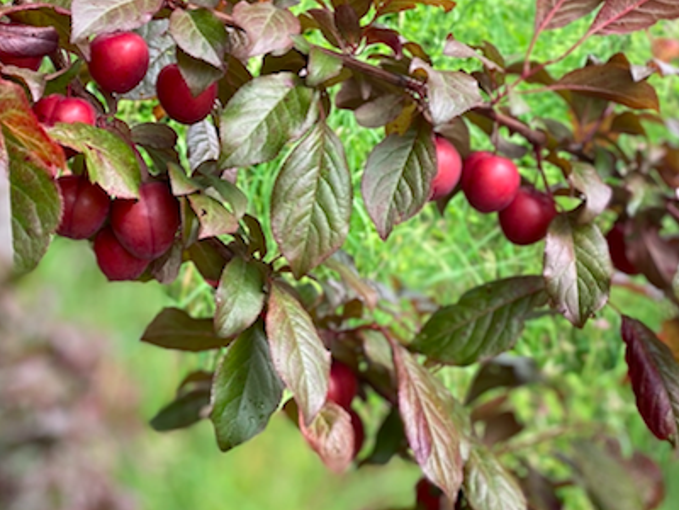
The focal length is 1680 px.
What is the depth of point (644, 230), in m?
0.852
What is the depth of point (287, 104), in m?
0.655
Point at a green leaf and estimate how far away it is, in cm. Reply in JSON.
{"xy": [26, 169], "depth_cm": 60.6}
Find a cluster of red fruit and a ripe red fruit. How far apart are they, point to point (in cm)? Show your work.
Cluster of red fruit: at (493, 191), depth ~ 76.4 cm
Ripe red fruit: at (146, 221), depth ~ 65.4 cm
Offset in the image plane ~ 14.8 cm
Depth offset = 76.4 - 65.4 = 11.0 cm
Total distance = sqrt(offset in the image plane**2 + depth offset**2) = sqrt(14.8**2 + 11.0**2) = 18.4 cm
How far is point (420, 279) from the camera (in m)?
0.994
